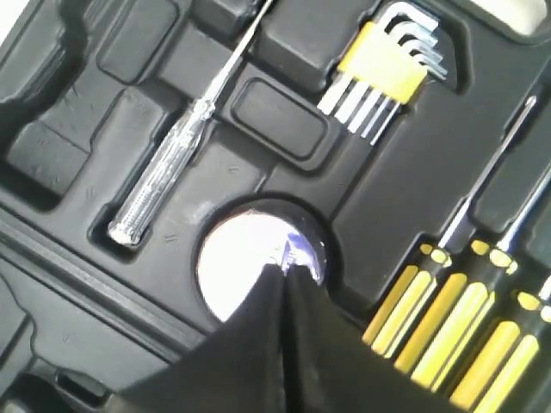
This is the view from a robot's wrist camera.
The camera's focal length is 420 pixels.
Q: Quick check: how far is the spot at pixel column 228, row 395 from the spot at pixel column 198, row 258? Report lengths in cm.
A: 12.6 centimetres.
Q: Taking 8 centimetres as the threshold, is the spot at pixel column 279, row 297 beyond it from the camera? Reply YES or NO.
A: YES.
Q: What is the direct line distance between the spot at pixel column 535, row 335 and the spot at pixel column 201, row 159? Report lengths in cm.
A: 16.1 centimetres.
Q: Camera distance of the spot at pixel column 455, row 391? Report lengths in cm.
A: 18.5 centimetres.
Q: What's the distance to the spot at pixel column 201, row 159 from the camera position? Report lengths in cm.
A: 18.5 centimetres.
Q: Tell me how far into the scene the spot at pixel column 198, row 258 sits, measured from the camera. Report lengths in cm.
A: 18.0 centimetres.
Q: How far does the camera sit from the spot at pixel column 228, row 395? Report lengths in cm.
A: 5.6 centimetres.
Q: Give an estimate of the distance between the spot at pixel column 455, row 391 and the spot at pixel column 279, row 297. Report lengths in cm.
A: 13.4 centimetres.
